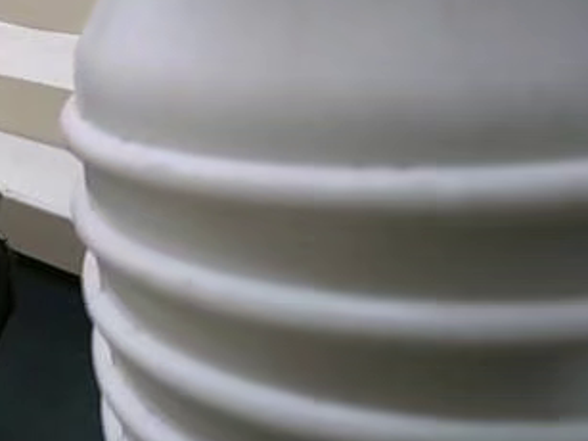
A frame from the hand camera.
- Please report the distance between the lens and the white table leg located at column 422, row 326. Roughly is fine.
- Approx. 7 centimetres
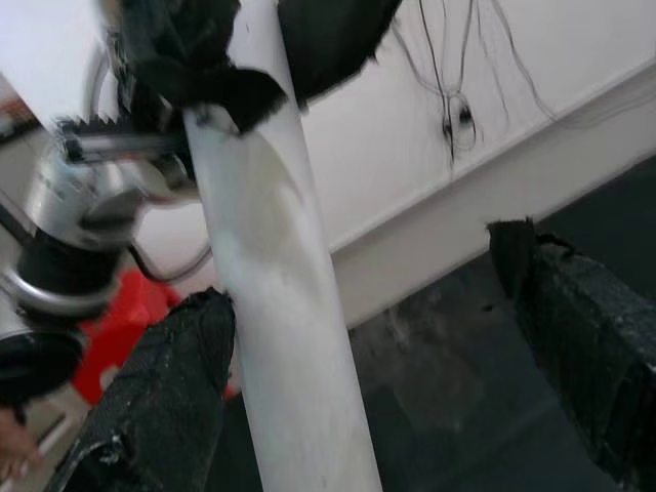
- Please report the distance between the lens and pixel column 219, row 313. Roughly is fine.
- Approx. 10 centimetres
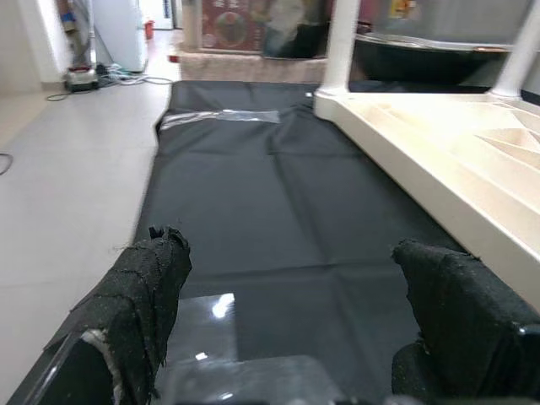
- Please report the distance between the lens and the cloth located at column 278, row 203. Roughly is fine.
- Approx. 34 centimetres
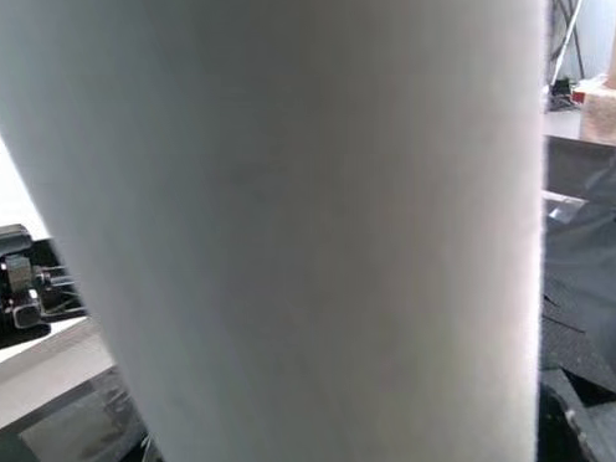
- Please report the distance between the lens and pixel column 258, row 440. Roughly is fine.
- Approx. 5 centimetres
